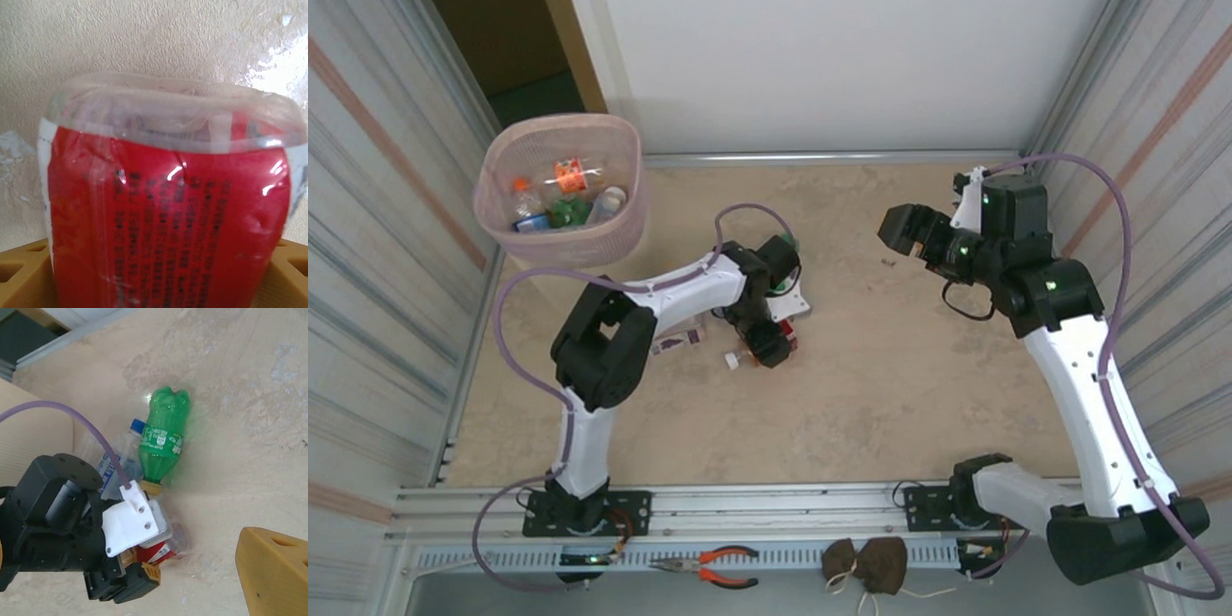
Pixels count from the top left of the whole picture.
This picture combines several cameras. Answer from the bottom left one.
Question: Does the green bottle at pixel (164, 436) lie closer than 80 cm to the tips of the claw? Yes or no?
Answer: yes

